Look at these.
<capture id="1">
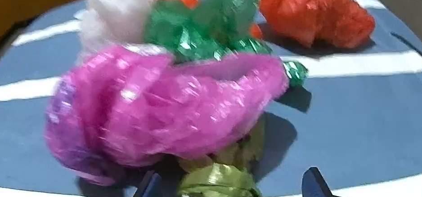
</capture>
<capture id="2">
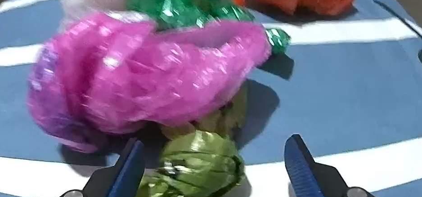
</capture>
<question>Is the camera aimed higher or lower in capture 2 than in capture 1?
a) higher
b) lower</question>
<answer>b)</answer>
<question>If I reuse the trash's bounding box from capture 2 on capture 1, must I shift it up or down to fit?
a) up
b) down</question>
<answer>b)</answer>
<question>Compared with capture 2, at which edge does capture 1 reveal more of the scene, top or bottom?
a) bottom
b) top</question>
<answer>b)</answer>
